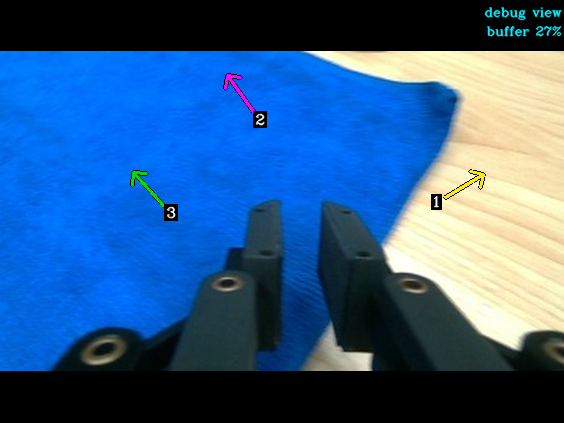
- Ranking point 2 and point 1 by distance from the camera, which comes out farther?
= point 2
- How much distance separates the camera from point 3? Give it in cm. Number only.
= 15.7
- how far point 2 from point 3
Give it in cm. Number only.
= 8.0
